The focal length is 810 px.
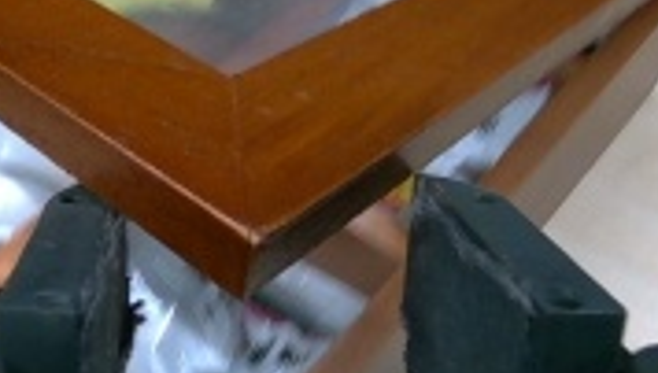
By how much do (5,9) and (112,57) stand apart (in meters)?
0.019

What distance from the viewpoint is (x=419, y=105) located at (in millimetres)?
101

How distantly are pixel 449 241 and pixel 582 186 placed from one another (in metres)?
0.158

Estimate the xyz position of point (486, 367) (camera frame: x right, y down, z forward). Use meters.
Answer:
(0.015, 0.018, 0.082)

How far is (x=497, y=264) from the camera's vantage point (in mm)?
82

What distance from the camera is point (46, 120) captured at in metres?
0.087

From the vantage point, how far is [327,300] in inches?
6.66

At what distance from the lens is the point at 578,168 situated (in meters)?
0.218

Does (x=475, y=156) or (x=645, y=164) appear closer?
(x=475, y=156)

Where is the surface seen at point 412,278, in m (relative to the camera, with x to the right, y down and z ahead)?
(0.009, 0.011, 0.097)

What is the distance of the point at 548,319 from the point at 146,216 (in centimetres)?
4.0

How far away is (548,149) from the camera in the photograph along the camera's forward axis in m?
0.173

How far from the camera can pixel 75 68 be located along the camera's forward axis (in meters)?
0.091

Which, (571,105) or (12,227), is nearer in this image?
(12,227)

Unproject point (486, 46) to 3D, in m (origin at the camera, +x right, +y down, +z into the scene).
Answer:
(0.023, -0.022, 0.129)

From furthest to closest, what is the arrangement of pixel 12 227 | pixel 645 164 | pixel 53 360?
pixel 645 164 > pixel 12 227 > pixel 53 360

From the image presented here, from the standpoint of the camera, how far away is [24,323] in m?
0.067

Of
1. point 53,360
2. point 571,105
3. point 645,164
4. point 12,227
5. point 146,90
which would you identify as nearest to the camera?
point 53,360

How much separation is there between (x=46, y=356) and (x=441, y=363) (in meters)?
0.044

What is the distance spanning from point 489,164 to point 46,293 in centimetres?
12.5

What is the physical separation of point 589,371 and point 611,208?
0.540 ft

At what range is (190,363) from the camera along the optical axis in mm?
153

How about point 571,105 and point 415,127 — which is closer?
point 415,127
